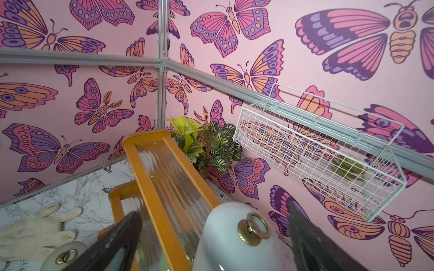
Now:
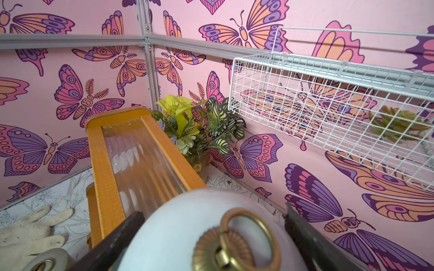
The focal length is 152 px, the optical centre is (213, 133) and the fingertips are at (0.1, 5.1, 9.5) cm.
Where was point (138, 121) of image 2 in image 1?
[161, 140]
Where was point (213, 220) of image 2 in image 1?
[242, 216]
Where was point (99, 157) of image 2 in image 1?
[139, 170]
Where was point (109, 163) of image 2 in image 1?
[147, 176]
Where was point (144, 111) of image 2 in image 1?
[166, 133]
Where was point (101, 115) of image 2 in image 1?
[135, 135]
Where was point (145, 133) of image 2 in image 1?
[168, 152]
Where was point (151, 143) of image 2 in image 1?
[174, 161]
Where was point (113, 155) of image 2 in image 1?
[147, 169]
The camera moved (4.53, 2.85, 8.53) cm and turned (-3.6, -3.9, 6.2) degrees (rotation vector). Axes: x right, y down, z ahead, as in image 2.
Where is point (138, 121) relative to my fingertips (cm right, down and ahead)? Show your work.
Same point in image 1: (161, 140)
Lens distortion: small
Without the rotation = (161, 140) rotated by (3.6, 3.9, -6.2) degrees = (173, 135)
Disparity in x = 173 - 138 = 35 px
Pixels from centre = 173 - 213 = -40 px
Depth = (focal length × move right - pixels from centre × move ahead) / disparity = (152 × 4.53 - (-40) × 8.53) / 35 = (688.56 - (-341.2)) / 35 = 1029.76 / 35 = 29.4 cm
Right of the camera ≈ -14.3 cm
Down from the camera ≈ -2.1 cm
Offset = (right, down, depth) - fingertips = (-14.3, -2.1, 29.4) - (0.1, 5.1, 9.5) = (-14.4, -7.2, 19.9) cm
Between the fingers? no
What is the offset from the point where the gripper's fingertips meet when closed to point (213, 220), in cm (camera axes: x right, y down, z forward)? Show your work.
Same point in image 1: (242, 216)
Lens distortion: small
Without the rotation = (242, 216) rotated by (3.6, 3.9, -6.2) degrees = (260, 201)
Disparity in x = 260 - 213 = 47 px
Pixels from centre = 260 - 213 = 47 px
Depth = (focal length × move right - pixels from centre × move ahead) / disparity = (152 × 4.53 - 47 × 8.53) / 47 = (688.56 - 400.91) / 47 = 287.65 / 47 = 6.1 cm
Right of the camera ≈ 0.0 cm
Down from the camera ≈ 3.3 cm
Offset = (right, down, depth) - fingertips = (0.0, 3.3, 6.1) - (0.1, 5.1, 9.5) = (-0.1, -1.8, -3.4) cm
Between the fingers? no
